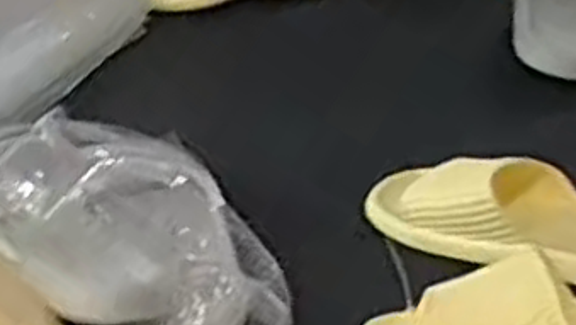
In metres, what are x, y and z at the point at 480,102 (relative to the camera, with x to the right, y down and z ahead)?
(0.188, -0.058, 1.063)

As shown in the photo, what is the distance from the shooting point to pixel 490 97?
3.465ft

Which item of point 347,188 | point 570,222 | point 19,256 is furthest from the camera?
point 347,188

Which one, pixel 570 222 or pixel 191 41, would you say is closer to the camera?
pixel 570 222

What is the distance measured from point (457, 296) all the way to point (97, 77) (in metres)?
0.678

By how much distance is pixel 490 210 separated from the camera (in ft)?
2.523

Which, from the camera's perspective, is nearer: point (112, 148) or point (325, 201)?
point (112, 148)

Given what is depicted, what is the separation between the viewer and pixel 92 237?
0.680 meters

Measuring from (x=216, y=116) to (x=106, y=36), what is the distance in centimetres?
16.0

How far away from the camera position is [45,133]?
0.764m

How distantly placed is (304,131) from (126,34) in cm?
23.5

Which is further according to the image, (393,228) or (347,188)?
(347,188)

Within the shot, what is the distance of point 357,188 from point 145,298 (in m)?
0.534

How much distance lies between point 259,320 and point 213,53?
565mm

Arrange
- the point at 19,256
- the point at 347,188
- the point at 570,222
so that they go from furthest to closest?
the point at 347,188, the point at 570,222, the point at 19,256

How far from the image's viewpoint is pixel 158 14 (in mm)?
1238

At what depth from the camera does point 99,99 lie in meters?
1.251

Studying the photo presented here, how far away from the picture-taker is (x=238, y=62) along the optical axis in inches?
47.29

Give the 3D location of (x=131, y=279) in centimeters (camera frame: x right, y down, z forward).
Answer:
(-9.5, 7.1, 67.8)

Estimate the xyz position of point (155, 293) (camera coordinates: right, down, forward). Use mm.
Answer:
(-81, 80, 682)

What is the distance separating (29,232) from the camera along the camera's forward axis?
65.3cm

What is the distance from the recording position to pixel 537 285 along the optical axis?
2.130 feet

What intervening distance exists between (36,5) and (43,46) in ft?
0.152
